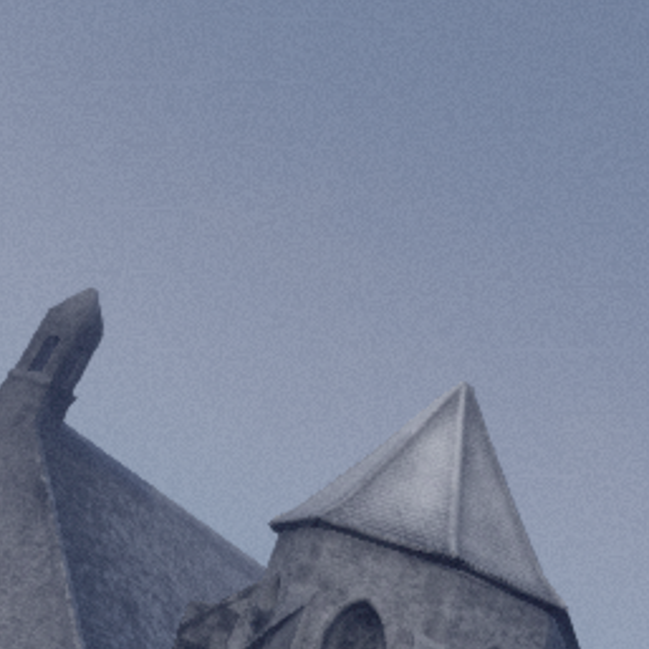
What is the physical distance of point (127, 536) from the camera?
28.4 m

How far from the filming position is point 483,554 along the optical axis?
674 inches

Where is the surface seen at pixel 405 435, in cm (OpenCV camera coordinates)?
(194, 251, 1979)

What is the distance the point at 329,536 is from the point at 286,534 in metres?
2.05

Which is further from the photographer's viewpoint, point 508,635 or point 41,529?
point 41,529

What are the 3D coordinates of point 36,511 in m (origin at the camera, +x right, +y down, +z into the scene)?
(-7.95, 5.00, 23.61)

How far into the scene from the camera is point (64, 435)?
2760 centimetres

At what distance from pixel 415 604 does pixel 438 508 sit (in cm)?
203

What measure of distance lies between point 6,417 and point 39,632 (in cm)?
675

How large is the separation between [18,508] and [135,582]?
5054mm

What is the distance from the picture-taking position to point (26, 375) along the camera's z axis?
2633 cm

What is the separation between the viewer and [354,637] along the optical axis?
16.9 meters

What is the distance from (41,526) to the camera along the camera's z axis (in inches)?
917

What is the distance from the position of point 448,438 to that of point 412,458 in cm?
107

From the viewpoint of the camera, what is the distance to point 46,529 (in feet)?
76.2

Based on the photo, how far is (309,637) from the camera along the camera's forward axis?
16.6 metres

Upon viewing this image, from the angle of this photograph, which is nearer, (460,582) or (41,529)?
(460,582)

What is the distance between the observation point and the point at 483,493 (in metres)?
18.6

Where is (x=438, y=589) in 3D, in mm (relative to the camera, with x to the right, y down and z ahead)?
(2193, 4920, 16401)

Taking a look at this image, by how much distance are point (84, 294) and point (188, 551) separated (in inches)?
469
